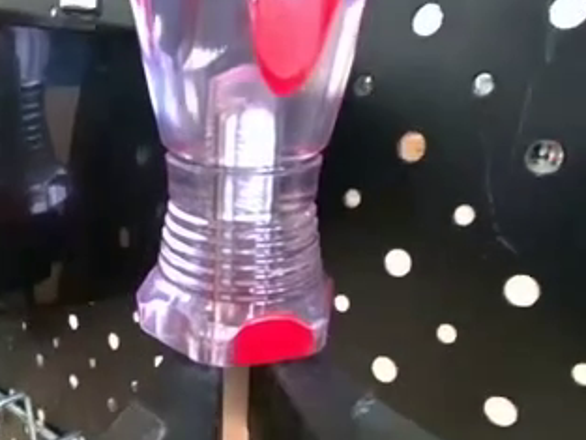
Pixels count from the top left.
Straight-line distance, the surface at column 285, row 180 to the surface at column 191, row 193? Give it in cm. Tell me briefly.
Around 1.3 cm, point to point.
What's the camera's distance to the surface at column 210, row 225? Give it in cm. Tell me briefly.
Depth: 8.6 cm.
Is the surface at column 285, row 180 more distant from the camera than 4 cm? Write 1 for yes and 0 for no.
1
